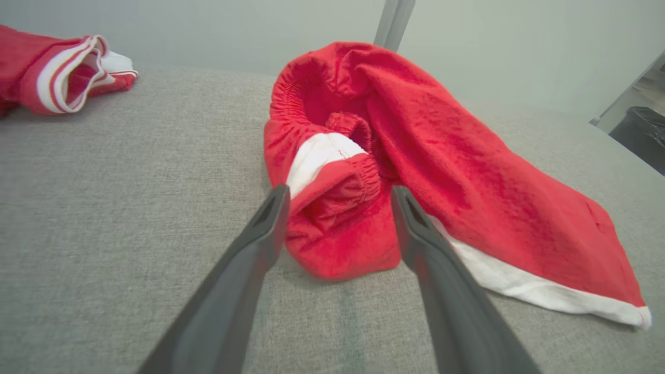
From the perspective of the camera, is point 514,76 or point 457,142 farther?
point 514,76

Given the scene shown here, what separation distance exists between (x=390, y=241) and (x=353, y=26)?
1.863ft

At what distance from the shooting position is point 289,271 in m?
0.147

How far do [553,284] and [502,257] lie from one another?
0.044 meters

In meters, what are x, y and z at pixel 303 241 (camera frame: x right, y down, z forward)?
(-0.015, 0.033, 0.131)

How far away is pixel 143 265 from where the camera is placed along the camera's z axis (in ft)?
0.436

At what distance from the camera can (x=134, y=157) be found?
0.180 metres

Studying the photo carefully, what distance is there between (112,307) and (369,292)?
13.1 cm

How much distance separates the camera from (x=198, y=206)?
0.535 feet

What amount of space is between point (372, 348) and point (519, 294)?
107 millimetres

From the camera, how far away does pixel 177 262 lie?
13.7 centimetres

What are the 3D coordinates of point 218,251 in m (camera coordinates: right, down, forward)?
(-0.066, 0.043, 0.146)

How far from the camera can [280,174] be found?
15.8cm

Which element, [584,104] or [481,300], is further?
[584,104]

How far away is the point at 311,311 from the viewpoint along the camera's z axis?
136mm

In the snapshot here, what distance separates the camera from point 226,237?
153mm

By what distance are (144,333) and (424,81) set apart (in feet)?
0.693

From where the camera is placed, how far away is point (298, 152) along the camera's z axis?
0.468ft

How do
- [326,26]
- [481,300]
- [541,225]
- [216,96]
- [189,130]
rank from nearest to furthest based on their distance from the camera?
[481,300]
[541,225]
[189,130]
[216,96]
[326,26]

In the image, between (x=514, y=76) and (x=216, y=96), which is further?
(x=514, y=76)

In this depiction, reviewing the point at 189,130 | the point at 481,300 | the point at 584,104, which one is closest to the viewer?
the point at 481,300

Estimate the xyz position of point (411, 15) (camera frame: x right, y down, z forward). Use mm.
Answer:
(184, -380, 589)

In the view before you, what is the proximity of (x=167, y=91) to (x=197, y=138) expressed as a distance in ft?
0.290
